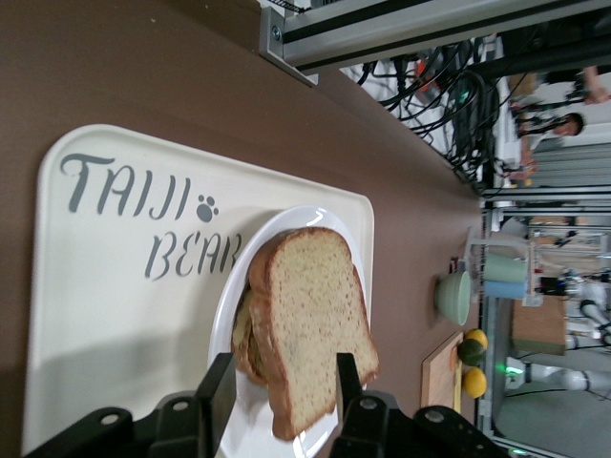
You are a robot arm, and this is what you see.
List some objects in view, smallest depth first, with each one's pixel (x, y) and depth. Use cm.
1. white tray: [138, 237]; 21.9 cm
2. sandwich bread slice: [243, 343]; 27.1 cm
3. sandwich bread slice: [306, 307]; 27.3 cm
4. white plate: [247, 433]; 30.2 cm
5. light green bowl: [452, 293]; 78.6 cm
6. wooden cutting board: [441, 370]; 82.6 cm
7. yellow lemon: [476, 334]; 103.4 cm
8. green cup: [497, 267]; 104.5 cm
9. yellow lemon: [474, 381]; 106.7 cm
10. white dish rack: [475, 252]; 110.9 cm

